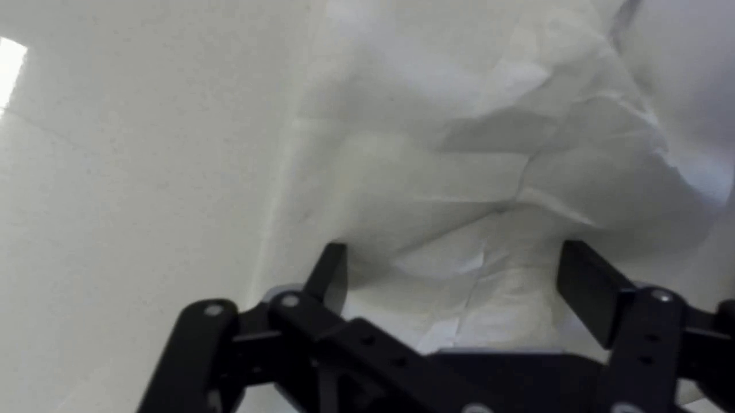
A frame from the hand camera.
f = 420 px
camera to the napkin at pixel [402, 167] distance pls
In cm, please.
14.5
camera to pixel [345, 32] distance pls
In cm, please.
13.0
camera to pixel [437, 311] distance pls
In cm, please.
16.8
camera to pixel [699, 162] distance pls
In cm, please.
15.5
